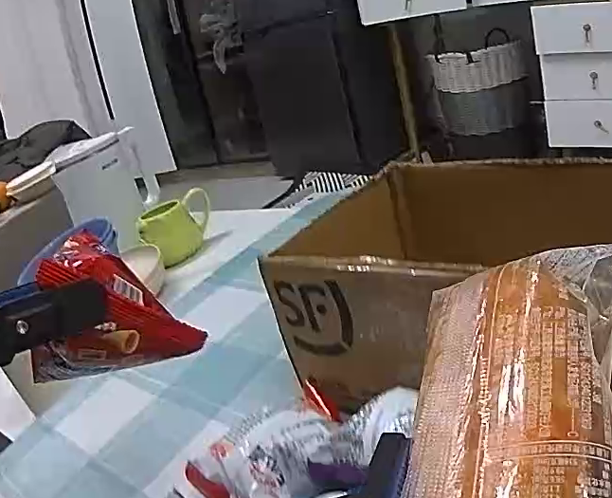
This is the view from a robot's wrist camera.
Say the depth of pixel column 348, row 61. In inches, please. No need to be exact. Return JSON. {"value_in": 89}
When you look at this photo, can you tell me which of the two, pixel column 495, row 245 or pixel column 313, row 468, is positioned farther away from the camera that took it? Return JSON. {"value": "pixel column 495, row 245"}
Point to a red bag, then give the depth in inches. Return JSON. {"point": [113, 315], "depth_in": 9}
